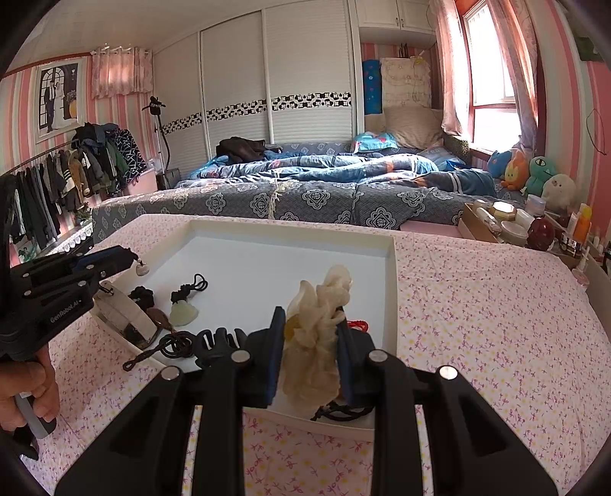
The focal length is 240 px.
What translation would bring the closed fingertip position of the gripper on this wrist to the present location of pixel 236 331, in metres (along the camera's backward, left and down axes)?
(-0.053, 0.059, 0.031)

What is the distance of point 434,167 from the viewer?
3.903 ft

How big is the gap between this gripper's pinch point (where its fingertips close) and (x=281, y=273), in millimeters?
166

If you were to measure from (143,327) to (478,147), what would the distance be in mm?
2123

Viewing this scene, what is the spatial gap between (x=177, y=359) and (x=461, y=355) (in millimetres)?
266

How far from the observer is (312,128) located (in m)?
2.367

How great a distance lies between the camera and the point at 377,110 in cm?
223.4

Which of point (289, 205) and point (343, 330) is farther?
point (289, 205)

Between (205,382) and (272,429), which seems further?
(272,429)

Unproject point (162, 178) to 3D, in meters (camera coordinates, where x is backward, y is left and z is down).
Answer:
(-2.679, 1.975, -0.993)

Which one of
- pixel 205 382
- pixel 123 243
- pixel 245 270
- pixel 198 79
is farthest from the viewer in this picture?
pixel 198 79

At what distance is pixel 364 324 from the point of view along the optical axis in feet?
0.668

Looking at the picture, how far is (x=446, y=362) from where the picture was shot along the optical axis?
0.549ft

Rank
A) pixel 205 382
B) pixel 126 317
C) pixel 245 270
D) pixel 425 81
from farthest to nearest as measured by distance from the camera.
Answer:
1. pixel 425 81
2. pixel 245 270
3. pixel 126 317
4. pixel 205 382

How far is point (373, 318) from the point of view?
0.222 meters

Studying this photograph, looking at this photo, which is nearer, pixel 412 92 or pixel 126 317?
pixel 126 317

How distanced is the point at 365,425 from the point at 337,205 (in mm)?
591

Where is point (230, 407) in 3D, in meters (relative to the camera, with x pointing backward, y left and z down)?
(-0.053, 0.021, 0.044)

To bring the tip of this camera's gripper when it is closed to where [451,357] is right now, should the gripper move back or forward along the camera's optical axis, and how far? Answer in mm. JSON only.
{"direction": "forward", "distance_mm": 41}

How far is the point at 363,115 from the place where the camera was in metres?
2.158

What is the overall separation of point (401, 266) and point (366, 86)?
2673 mm

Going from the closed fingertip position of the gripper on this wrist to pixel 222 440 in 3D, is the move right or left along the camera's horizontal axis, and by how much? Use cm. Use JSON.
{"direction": "left", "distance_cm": 2.2}

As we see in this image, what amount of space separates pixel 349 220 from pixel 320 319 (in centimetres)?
57.1

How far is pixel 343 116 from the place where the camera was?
222.0cm

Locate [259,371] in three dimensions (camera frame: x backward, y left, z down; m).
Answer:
(-0.074, 0.017, 0.043)

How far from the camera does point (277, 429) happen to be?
13.3 centimetres

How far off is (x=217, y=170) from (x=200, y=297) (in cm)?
167.6
